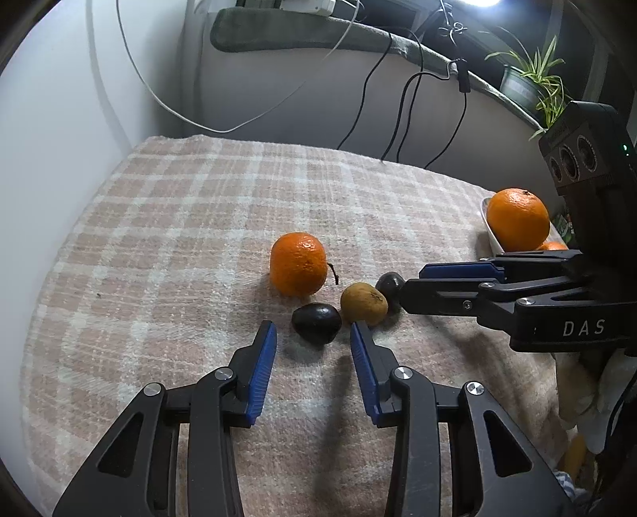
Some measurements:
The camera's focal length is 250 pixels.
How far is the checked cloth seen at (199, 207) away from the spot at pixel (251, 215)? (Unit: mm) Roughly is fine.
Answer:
Approx. 45 millimetres.
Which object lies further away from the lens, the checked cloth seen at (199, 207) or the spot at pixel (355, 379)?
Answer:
The checked cloth seen at (199, 207).
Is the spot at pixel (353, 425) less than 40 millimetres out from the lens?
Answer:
No.
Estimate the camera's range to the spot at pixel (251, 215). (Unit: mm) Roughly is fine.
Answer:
Approx. 185 millimetres.
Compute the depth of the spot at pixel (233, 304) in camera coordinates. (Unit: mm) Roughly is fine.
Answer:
Approx. 136 millimetres.
